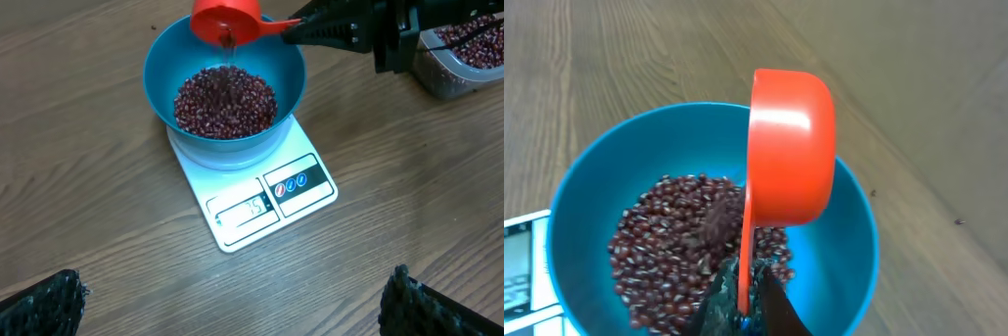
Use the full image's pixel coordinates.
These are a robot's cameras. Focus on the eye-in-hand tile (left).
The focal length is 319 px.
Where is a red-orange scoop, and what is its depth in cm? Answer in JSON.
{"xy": [226, 19], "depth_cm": 27.2}
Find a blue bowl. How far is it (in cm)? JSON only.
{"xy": [223, 87], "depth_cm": 38.2}
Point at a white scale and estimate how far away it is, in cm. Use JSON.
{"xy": [260, 190], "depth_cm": 36.4}
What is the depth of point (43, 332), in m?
0.080
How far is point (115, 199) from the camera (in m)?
0.380
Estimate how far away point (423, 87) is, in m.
0.443
